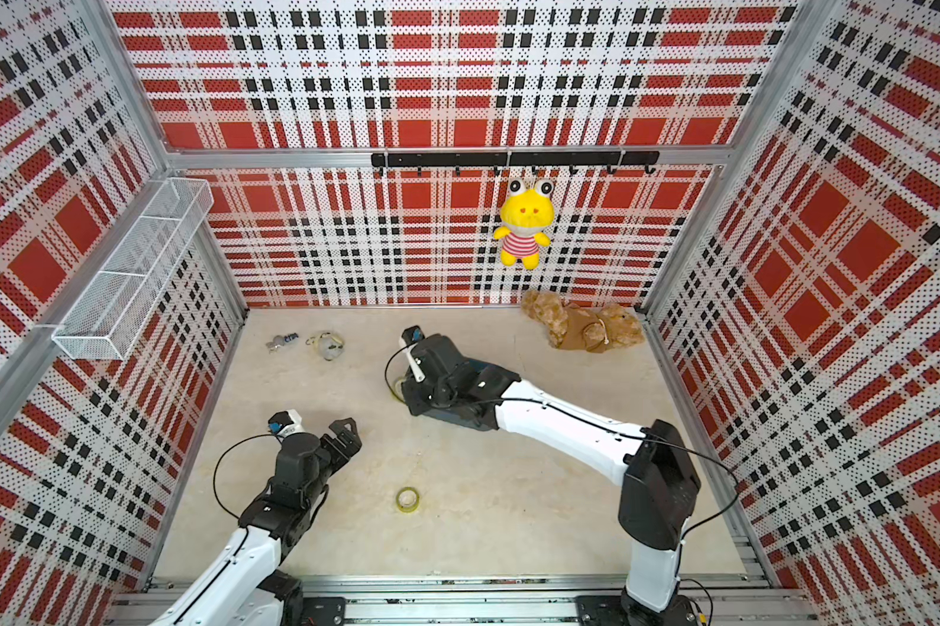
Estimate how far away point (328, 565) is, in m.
0.823
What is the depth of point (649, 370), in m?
1.109
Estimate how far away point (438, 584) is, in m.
0.819
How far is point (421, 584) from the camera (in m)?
0.818
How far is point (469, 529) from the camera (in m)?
0.862
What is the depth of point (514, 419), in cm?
57.7
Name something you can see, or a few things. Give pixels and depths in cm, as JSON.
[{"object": "yellow tape roll", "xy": [407, 500], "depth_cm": 89.0}, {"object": "small metal blue keychain", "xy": [278, 341], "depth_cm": 114.5}, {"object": "brown plush bear toy", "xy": [567, 327], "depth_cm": 107.9}]
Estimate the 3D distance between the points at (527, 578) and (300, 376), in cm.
69.1
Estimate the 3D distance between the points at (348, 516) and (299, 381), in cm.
37.7
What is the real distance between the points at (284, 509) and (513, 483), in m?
0.489
